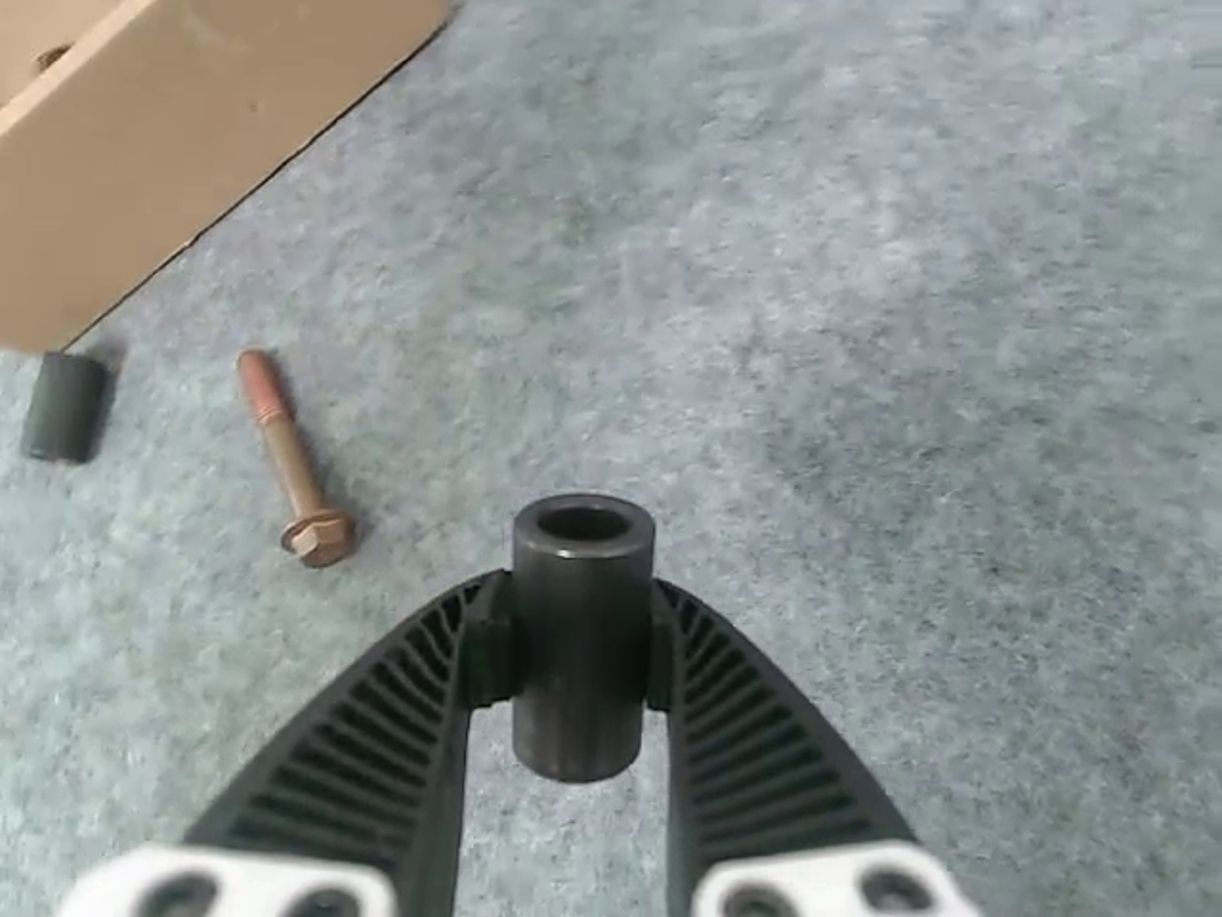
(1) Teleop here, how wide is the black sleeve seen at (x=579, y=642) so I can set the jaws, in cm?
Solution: roughly 1.7 centimetres
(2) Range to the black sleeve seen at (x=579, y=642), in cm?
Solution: Roughly 10.4 centimetres from the viewpoint.
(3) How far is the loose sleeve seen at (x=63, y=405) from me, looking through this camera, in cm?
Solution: Approximately 27.2 centimetres.
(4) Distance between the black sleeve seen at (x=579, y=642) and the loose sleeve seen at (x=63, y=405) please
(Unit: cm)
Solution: I get 24.3 centimetres.
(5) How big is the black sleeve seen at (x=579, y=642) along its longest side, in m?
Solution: Probably 0.039 metres.
